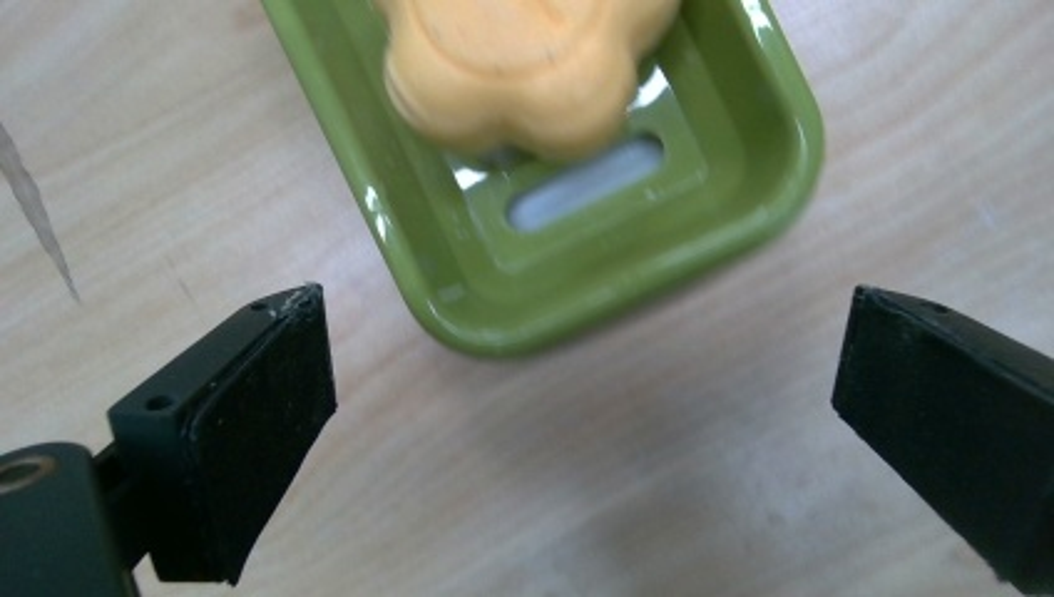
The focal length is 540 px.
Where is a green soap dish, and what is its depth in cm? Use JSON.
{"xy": [505, 282], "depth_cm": 13.6}
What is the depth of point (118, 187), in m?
0.163
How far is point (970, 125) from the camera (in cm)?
12.8
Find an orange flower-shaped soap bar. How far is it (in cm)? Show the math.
Position in the image: (510, 70)
Edge pixels: (386, 79), (635, 79)
Size in the image = 635 - 386 = 249 px
Actual size ≈ 4.6 cm
Distance from the camera = focal length * actual size / size in the image = 540 * 4.6 / 249 = 10.0 cm
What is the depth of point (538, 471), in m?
0.152
